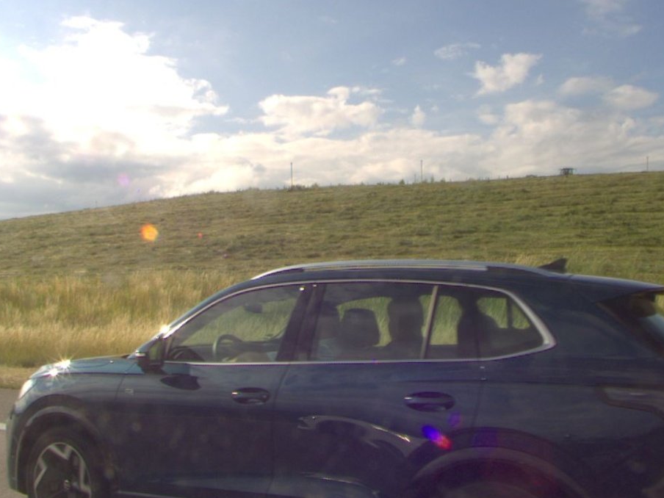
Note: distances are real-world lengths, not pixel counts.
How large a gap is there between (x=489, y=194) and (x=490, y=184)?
13.8 m

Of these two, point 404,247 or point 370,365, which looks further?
point 404,247

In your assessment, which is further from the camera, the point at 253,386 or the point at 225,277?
the point at 225,277

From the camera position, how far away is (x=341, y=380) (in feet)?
11.4

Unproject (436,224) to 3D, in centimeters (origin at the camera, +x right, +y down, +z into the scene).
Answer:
(667, -147, 4738)

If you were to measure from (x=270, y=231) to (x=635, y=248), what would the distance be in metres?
27.9

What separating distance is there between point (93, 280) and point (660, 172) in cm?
5397

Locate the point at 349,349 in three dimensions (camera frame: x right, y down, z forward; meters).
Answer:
(0.08, 0.46, 3.43)

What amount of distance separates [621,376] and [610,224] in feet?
133

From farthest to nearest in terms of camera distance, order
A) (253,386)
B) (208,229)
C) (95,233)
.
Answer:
(95,233) → (208,229) → (253,386)

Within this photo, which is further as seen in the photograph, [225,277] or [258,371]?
[225,277]

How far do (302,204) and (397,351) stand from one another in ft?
236

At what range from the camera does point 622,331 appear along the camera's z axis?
3.06 m

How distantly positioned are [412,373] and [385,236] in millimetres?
42352

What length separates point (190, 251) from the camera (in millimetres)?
48502

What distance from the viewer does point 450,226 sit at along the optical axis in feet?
151

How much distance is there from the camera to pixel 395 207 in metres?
62.4

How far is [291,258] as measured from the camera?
4211 cm

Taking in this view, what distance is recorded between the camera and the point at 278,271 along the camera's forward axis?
3697cm

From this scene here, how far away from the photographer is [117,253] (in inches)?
2038

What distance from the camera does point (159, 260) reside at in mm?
46204

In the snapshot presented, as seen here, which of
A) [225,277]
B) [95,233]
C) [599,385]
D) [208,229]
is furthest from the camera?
[95,233]

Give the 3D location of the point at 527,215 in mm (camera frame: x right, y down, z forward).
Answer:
(11953, -1941, 45655)
